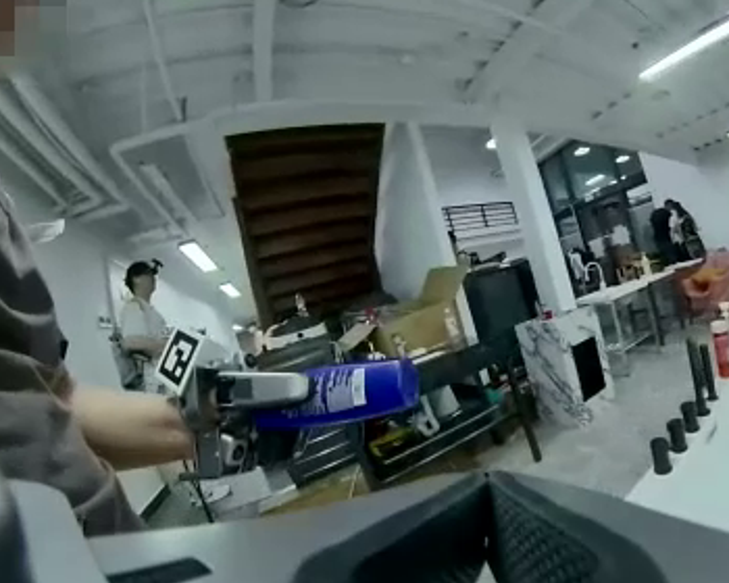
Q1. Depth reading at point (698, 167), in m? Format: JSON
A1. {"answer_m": 3.42}

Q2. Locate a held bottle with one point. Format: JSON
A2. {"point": [332, 392]}

